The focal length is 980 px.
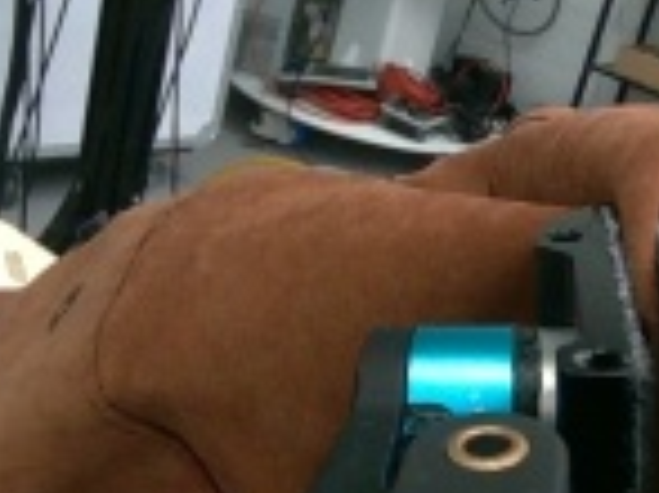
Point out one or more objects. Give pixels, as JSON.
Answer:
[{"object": "hat", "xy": [96, 374]}]

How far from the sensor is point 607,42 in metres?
3.341

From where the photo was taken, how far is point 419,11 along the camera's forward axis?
3.173m

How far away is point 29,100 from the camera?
4.828ft

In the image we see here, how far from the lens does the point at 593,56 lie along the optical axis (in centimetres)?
312.6

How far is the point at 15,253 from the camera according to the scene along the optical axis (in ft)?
2.737

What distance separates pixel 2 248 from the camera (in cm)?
84.1

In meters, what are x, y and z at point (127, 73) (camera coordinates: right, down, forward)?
(-0.292, -0.261, 1.554)

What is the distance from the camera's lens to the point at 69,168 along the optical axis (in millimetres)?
2371

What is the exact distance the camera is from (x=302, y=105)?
10.148 ft

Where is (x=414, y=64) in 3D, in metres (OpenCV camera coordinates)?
(0.294, -0.609, 3.271)
